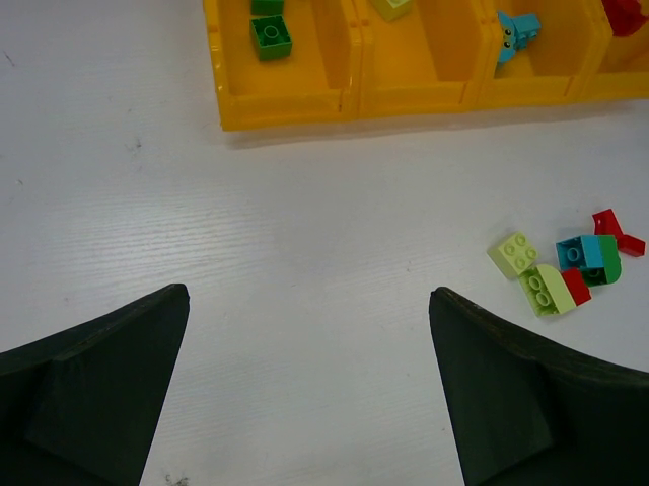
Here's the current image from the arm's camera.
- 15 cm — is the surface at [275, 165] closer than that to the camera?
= No
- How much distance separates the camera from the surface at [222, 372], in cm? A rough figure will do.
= 31
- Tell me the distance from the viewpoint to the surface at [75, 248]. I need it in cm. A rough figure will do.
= 31
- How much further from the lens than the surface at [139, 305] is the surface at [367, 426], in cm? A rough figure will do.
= 20
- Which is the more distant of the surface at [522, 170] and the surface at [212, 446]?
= surface at [522, 170]
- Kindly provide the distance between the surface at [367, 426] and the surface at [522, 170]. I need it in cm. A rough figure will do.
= 30
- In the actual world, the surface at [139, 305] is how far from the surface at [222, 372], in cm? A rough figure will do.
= 21
